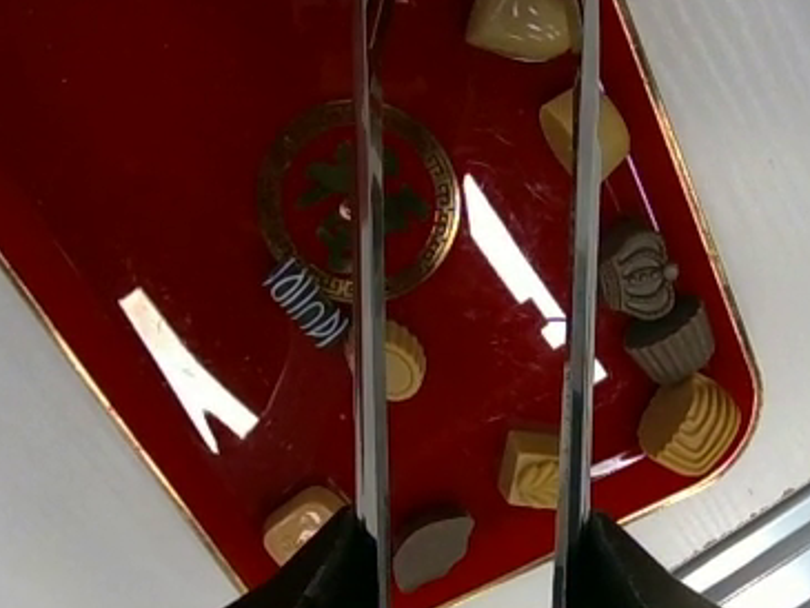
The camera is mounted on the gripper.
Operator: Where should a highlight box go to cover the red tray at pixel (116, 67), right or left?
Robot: left
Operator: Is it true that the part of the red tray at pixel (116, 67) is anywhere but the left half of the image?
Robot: no
